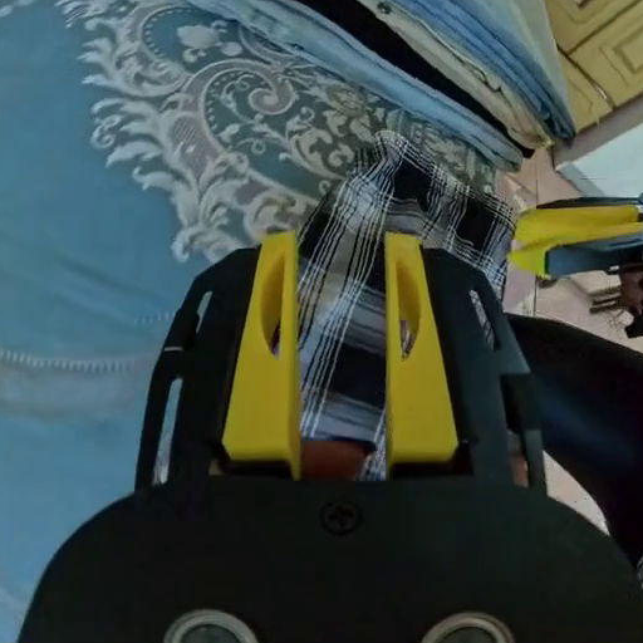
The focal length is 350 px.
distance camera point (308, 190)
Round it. 25 cm
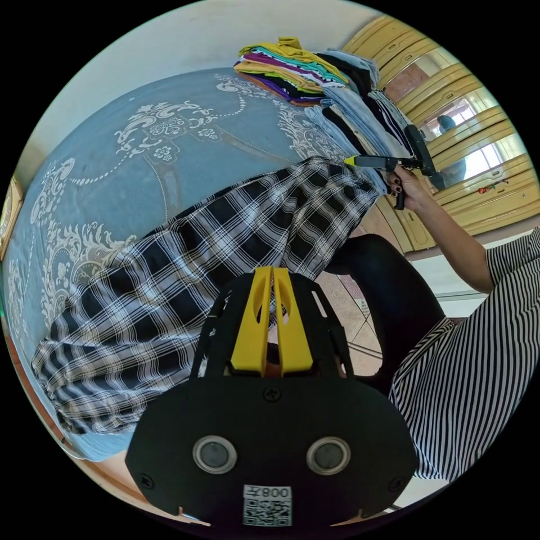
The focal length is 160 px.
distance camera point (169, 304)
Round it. 20 cm
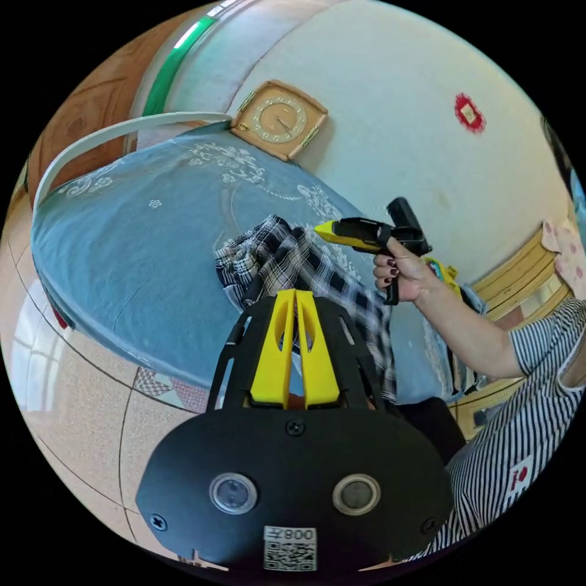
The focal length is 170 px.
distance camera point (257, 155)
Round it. 60 cm
